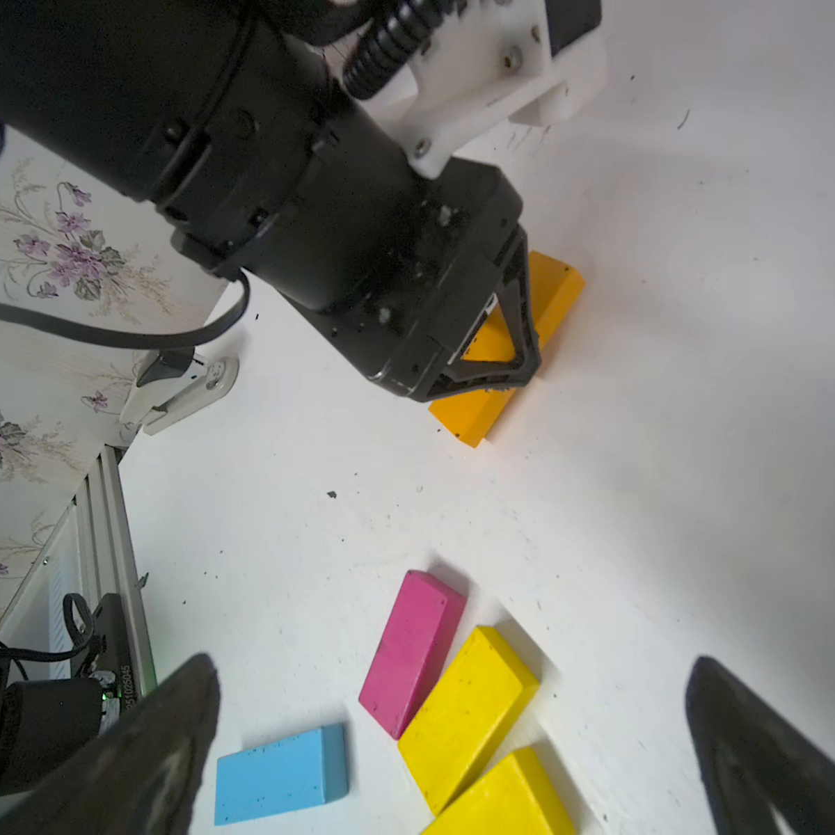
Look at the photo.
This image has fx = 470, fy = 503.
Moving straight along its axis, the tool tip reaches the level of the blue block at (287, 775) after 3 in.
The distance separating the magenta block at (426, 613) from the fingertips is 5 in.
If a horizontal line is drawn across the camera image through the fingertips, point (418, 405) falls above it.
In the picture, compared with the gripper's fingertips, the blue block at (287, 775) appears lower.
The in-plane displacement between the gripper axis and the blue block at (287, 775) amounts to 3 in left and 6 in down.
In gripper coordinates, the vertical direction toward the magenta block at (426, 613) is down.
